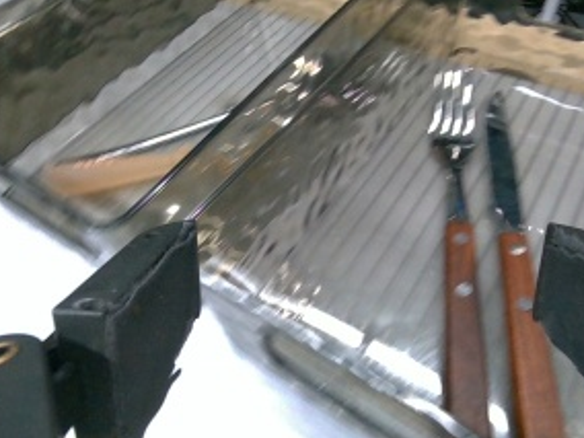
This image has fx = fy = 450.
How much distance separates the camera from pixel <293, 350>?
approximately 5.5 inches
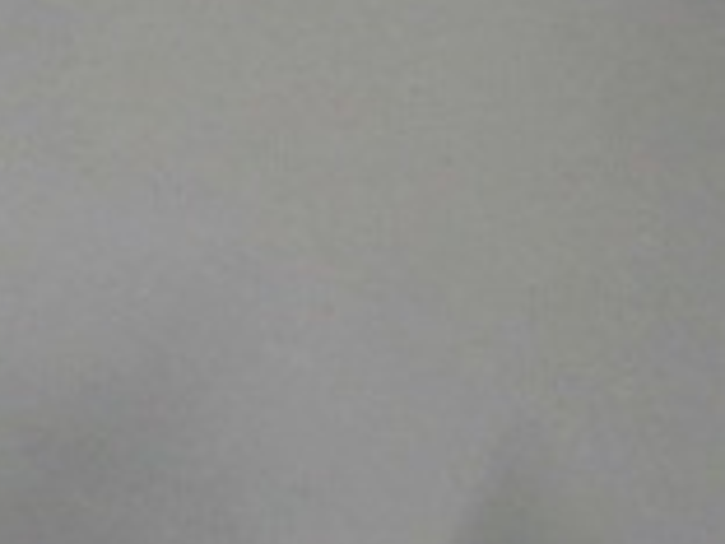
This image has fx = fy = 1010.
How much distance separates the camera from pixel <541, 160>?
approximately 8.2 inches
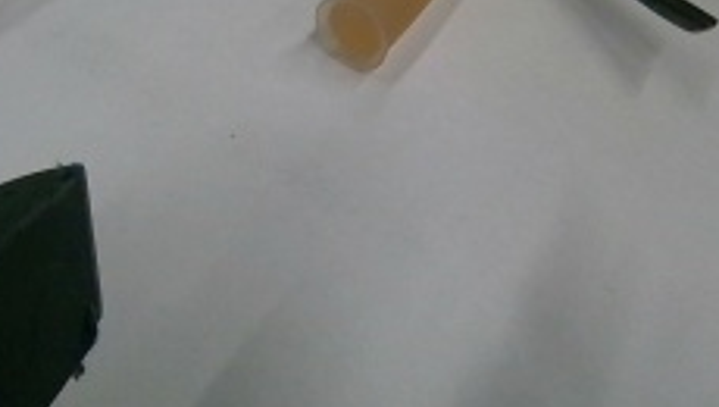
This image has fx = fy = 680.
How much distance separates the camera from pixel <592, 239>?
approximately 6.0 inches
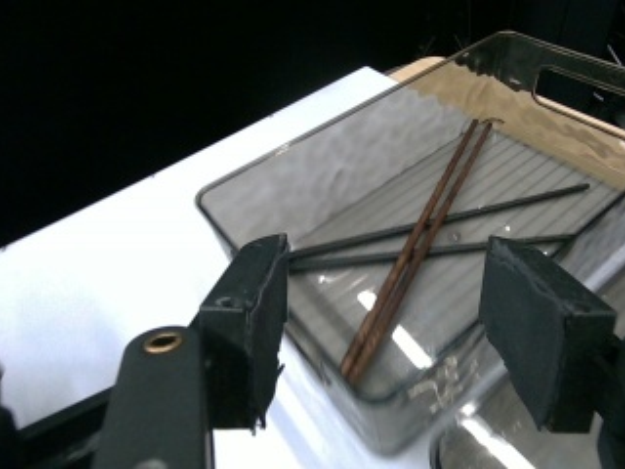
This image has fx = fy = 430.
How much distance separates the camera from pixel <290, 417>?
approximately 8.7 inches
